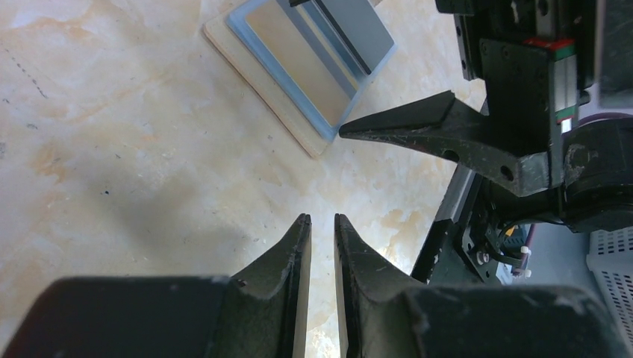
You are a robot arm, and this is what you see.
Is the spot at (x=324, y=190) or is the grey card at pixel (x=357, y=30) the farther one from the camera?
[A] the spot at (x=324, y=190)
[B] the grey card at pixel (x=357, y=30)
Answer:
[B]
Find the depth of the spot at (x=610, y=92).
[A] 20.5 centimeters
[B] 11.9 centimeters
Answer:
[B]
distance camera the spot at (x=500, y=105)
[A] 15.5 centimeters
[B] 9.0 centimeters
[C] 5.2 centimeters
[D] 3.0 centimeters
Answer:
[A]
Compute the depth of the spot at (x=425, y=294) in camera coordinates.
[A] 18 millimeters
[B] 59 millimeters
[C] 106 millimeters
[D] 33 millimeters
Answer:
[D]
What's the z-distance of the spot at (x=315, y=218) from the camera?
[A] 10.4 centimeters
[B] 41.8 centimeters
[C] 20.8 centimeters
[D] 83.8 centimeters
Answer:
[C]
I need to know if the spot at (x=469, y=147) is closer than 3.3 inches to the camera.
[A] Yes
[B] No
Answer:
[B]
